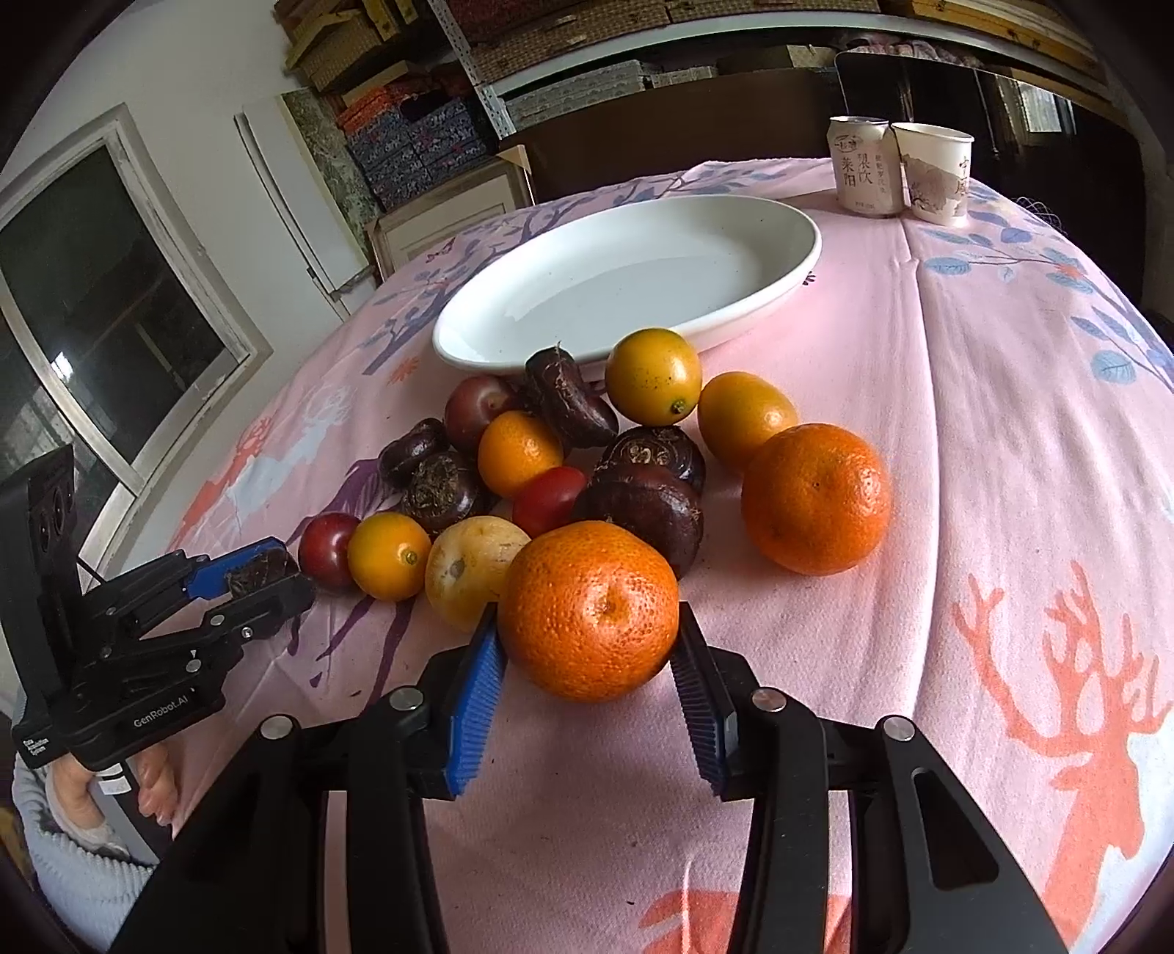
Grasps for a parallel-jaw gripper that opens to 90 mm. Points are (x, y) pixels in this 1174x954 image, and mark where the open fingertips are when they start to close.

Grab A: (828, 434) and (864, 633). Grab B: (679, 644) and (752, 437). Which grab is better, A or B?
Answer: A

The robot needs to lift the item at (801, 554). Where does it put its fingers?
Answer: [[725, 561], [900, 507]]

